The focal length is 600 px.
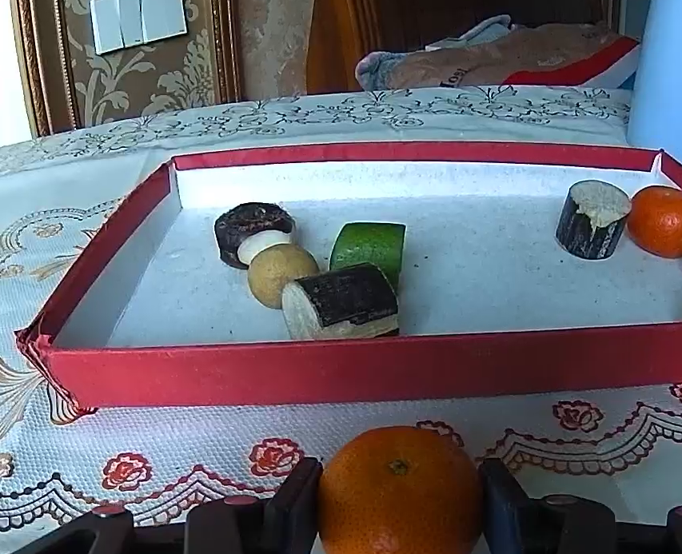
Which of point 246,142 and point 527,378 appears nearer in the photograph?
point 527,378

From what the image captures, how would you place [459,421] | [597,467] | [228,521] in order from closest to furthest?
[228,521] → [597,467] → [459,421]

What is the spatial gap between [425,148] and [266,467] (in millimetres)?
233

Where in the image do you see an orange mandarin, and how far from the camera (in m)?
[400,508], 0.121 m

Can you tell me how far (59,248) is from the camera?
0.35 meters

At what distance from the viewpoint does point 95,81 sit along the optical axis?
862 mm

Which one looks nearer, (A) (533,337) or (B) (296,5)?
(A) (533,337)

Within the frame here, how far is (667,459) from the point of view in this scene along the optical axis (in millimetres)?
177

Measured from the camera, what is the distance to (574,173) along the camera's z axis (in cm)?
35.8

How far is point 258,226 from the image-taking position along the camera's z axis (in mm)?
287

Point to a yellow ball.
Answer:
[281, 274]

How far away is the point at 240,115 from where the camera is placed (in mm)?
583

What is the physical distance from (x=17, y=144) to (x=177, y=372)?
1.768 ft

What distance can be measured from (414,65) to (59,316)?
104.6 centimetres

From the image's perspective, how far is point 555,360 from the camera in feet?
0.65

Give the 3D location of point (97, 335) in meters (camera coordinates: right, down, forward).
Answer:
(-0.107, 0.024, 0.247)

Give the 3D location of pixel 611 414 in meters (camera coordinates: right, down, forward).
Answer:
(0.098, 0.049, 0.199)

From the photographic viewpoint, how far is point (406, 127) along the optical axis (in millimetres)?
509

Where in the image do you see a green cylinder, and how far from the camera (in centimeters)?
(368, 249), 25.5 centimeters

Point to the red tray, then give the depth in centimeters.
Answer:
(431,366), 20.0 centimeters

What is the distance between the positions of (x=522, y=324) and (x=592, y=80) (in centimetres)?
134.2
